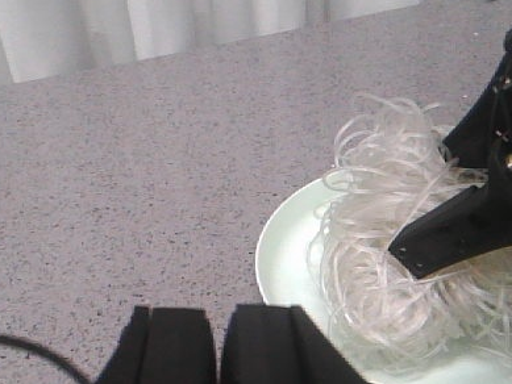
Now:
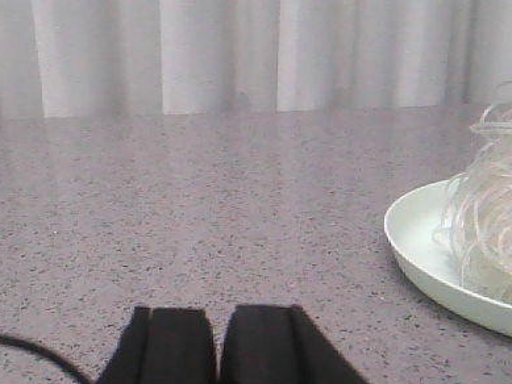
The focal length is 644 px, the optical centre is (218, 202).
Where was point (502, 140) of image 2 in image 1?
[355, 186]
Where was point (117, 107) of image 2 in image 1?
out of view
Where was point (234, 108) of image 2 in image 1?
[93, 54]
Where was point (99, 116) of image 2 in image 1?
out of view
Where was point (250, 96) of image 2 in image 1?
[108, 38]
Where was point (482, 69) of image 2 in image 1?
out of view
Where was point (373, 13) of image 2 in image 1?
out of view
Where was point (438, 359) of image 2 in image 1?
out of view
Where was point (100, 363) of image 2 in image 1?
out of view
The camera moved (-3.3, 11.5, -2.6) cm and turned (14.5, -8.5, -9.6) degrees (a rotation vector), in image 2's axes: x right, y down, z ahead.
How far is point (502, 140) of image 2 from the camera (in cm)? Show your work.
Same point in image 1: (355, 186)
Lens distortion: small
With the camera's turn undone = (355, 186) rotated by (-14.5, 8.5, 9.6) degrees = (452, 388)
Disparity in y = 388 - 140 = 248 px
Pixels from centre = 388 - 202 = 186 px
Depth = (focal length * move down - pixels from centre * move ahead) / disparity = (644 * 11.5 - 186 * (-2.6)) / 248 = (7406 - (-483.6)) / 248 = 7889.6 / 248 = 31.8 cm
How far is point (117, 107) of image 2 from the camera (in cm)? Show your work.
Same point in image 1: out of view, so can't triangulate
Estimated depth: about 73.3 cm
